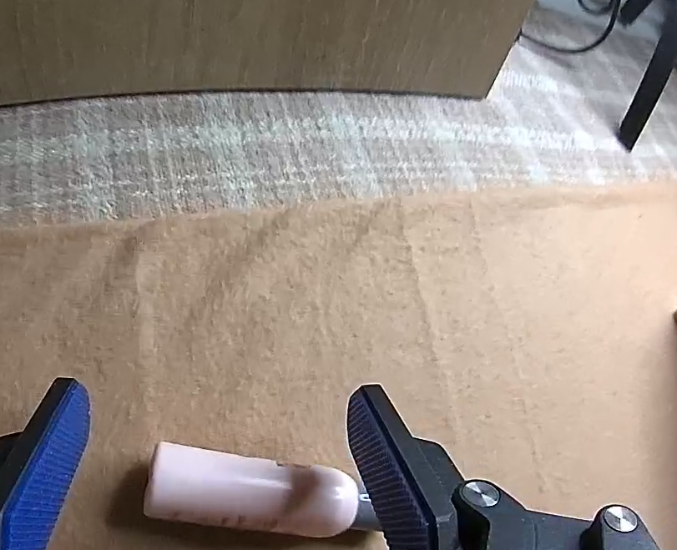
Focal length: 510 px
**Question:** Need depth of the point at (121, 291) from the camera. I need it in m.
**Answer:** 0.144 meters

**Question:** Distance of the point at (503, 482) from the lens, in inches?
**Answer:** 6.5 inches

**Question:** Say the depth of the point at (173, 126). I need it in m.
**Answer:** 0.176 meters

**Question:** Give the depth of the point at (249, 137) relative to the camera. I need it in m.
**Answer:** 0.185 meters

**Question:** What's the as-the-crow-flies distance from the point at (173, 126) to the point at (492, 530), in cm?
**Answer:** 16.4 centimeters

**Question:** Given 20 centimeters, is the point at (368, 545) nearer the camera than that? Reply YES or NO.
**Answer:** YES

